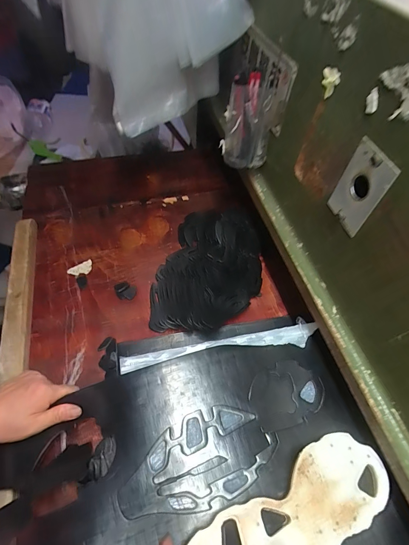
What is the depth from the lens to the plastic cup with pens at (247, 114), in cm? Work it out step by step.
Edge pixels: (252, 71), (241, 169)
Actual size across the line of sight ~ 16.1 cm
Size in pixels = sqrt((252 - 241)**2 + (169 - 71)**2) = 99 px
Focal length ~ 300 px
Distance = focal length * actual size / size in pixels = 300 * 16.1 / 99 = 48.8 cm
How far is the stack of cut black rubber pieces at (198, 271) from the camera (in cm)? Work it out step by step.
Edge pixels: (205, 211), (206, 333)
Actual size across the line of sight ~ 22.2 cm
Size in pixels = sqrt((206 - 205)**2 + (333 - 211)**2) = 122 px
Distance = focal length * actual size / size in pixels = 300 * 22.2 / 122 = 54.6 cm
